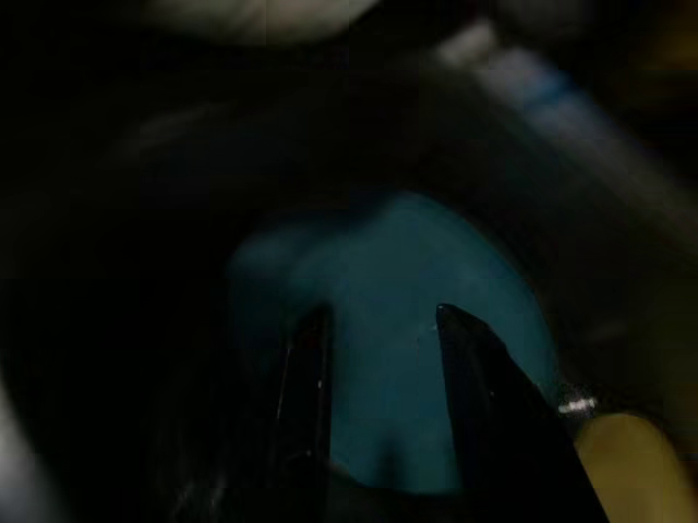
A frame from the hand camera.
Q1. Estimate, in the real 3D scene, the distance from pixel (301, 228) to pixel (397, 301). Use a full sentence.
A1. The distance separating pixel (301, 228) and pixel (397, 301) is roughly 0.074 m.

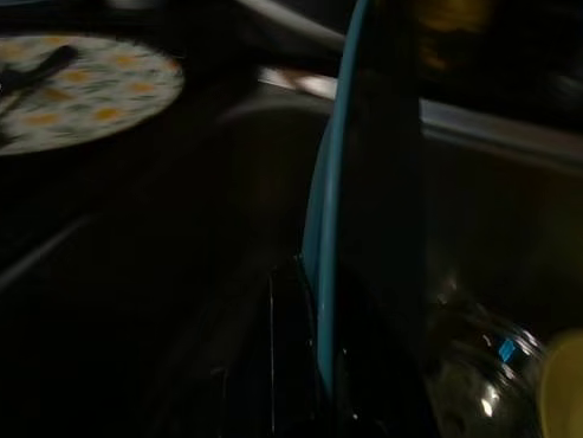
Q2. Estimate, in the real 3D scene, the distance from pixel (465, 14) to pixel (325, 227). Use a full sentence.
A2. The distance separating pixel (465, 14) and pixel (325, 227) is roughly 0.382 m.

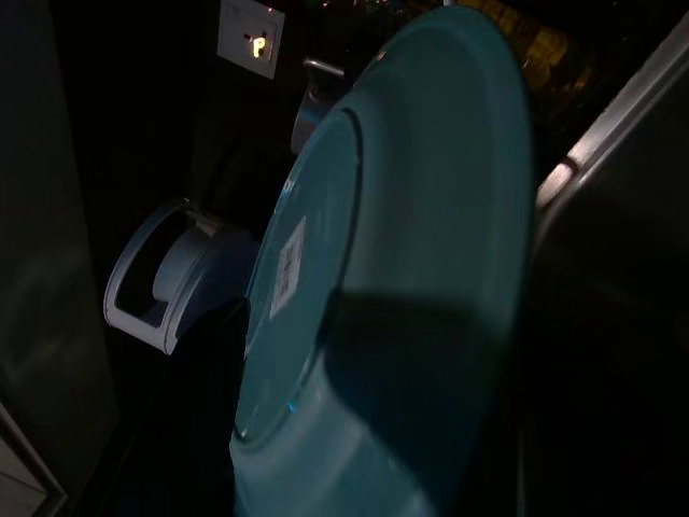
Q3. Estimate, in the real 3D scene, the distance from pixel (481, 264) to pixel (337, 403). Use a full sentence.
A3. The distance separating pixel (481, 264) and pixel (337, 403) is roughly 0.049 m.

